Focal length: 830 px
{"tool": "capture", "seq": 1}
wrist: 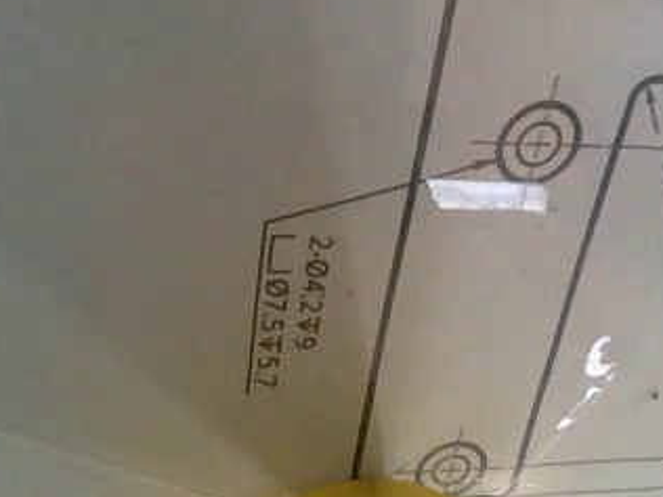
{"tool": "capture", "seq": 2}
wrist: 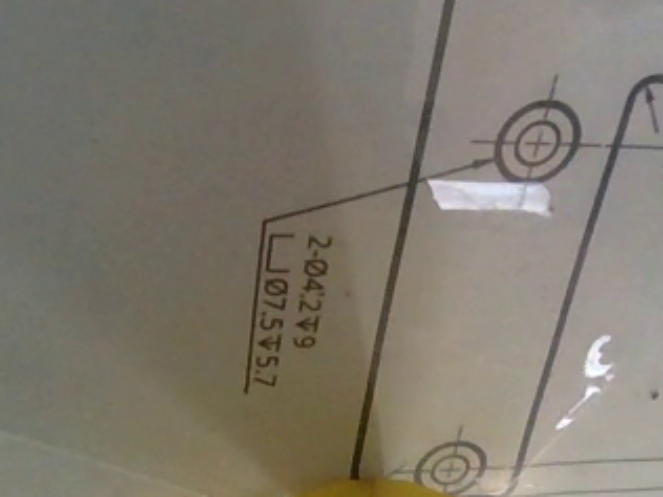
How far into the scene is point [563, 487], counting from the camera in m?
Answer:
about 0.086 m
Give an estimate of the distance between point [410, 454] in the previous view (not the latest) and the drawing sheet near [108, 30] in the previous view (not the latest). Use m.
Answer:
about 0.045 m
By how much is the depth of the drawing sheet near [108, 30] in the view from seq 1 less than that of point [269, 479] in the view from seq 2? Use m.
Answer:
0.028 m
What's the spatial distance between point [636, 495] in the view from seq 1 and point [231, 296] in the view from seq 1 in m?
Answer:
about 0.050 m
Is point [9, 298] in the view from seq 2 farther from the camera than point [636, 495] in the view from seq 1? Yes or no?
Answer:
no
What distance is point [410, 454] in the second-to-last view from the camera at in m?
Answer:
about 0.075 m
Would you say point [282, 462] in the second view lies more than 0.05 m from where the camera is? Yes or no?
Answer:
yes
